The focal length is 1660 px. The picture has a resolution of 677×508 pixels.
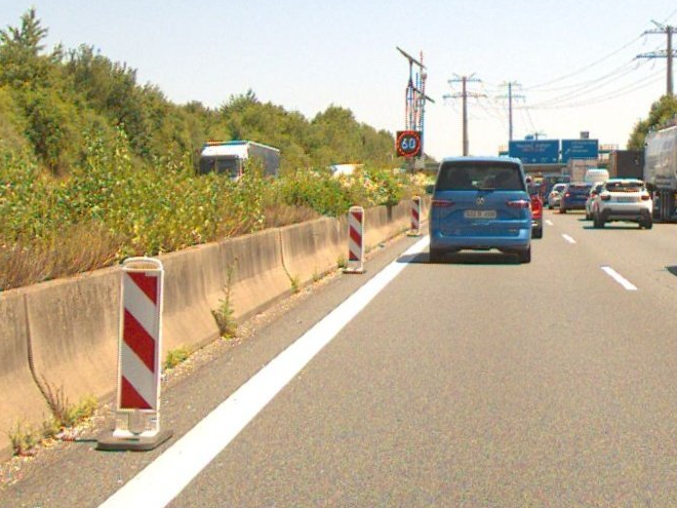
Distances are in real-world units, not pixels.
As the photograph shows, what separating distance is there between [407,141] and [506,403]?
6403cm

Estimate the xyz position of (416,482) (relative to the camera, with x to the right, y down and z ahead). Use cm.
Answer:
(40, 109, 837)

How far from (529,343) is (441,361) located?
5.90 ft

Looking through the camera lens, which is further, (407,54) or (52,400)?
(407,54)

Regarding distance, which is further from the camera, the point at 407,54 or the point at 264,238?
the point at 407,54

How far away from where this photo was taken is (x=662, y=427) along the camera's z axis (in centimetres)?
1018

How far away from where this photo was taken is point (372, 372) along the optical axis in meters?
13.1

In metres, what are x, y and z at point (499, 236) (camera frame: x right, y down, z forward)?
(2.88, -0.30, 29.61)

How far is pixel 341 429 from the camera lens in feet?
33.5

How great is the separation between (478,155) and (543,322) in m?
12.7

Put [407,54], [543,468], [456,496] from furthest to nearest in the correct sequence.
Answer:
[407,54], [543,468], [456,496]

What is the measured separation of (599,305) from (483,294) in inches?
89.5

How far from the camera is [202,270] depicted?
52.3ft

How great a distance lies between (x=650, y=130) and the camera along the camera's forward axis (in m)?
72.8

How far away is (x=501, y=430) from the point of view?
10150 millimetres

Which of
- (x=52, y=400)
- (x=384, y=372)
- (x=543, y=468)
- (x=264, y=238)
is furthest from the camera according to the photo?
(x=264, y=238)

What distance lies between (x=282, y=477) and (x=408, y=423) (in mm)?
1971

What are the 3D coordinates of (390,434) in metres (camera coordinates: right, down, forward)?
(0.32, 1.03, 9.97)

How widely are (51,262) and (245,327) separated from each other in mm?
5533

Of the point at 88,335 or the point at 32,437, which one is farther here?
the point at 88,335

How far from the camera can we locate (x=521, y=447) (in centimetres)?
946

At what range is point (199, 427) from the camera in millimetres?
10275

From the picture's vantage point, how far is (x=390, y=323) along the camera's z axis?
686 inches
